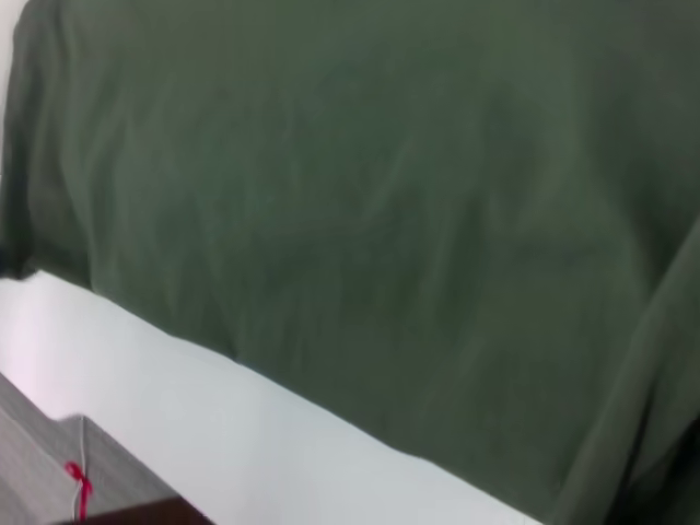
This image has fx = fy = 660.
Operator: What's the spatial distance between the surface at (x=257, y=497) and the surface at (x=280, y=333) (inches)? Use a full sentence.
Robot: A string stretched from the surface at (x=257, y=497) to the surface at (x=280, y=333) would measure 3.5 inches.
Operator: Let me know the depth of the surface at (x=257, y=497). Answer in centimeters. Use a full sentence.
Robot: Along the camera's viewing axis, the surface at (x=257, y=497) is 34.7 centimeters out.
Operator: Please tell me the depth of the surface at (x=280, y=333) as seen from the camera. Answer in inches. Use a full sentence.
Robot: The estimated depth of the surface at (x=280, y=333) from the camera is 13.2 inches.
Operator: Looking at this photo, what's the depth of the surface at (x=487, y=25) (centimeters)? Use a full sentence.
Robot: The z-distance from the camera to the surface at (x=487, y=25) is 26.0 centimeters.
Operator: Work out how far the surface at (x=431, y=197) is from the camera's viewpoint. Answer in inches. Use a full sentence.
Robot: The distance from the camera to the surface at (x=431, y=197) is 10.8 inches.
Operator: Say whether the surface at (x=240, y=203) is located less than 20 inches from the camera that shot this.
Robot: Yes
